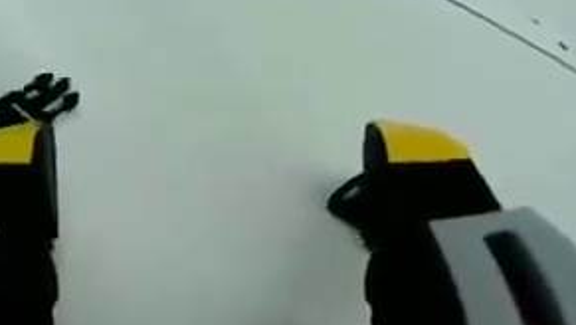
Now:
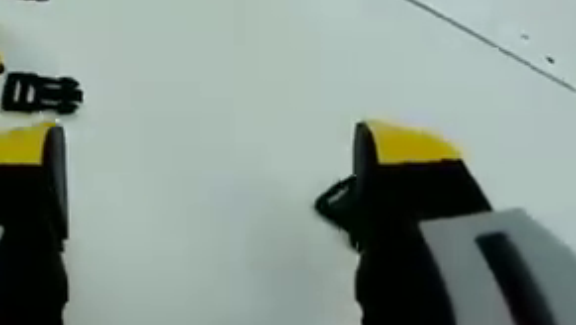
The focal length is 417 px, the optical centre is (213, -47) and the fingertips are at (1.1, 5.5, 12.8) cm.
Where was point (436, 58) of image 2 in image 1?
[450, 39]
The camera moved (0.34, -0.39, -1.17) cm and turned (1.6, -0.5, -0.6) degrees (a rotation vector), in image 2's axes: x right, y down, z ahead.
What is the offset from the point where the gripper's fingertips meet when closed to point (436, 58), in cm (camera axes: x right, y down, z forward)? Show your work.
Same point in image 1: (450, 39)
Lens distortion: too large to triangulate
Depth by eye ~ 22.2 cm
Right of the camera ~ 13.6 cm
Down from the camera ~ 6.4 cm
From the fingertips = (right, down, depth) - fingertips = (13.6, 6.4, 22.2) - (1.1, 5.5, 12.8) = (12.5, 0.9, 9.4) cm
Between the fingers? no
